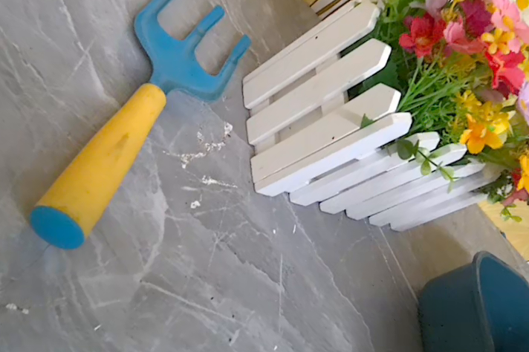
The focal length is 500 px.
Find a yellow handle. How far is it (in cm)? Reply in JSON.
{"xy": [69, 209], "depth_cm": 21.3}
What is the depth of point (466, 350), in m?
0.371
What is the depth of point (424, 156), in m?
0.301
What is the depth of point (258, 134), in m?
0.353
